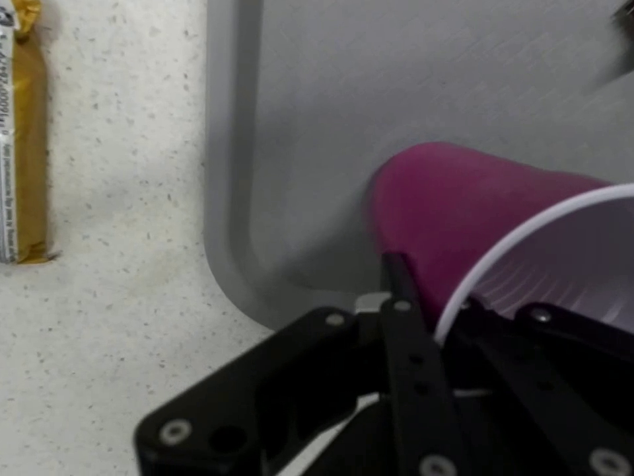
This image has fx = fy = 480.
Point (18,251) and point (131,373): which is further from the camera?
1: point (131,373)
2: point (18,251)
1

Point (321,127) and point (232,21): which is further from the camera?
1: point (232,21)
2: point (321,127)
2

How far would I have to move to get from point (18,251) to point (152,131) in a straight line?
1: 7.8 cm
2: 11.5 cm
3: 5.3 cm
1

what is distance of point (152,131) to the camera
1: 5.4 cm
2: 43.0 cm
3: 21.6 cm
4: 10.8 cm
3

What's the distance to point (84,167) from the camera position?
1: 10.8 cm
2: 22.0 cm
3: 91.4 cm
4: 44.8 cm
2

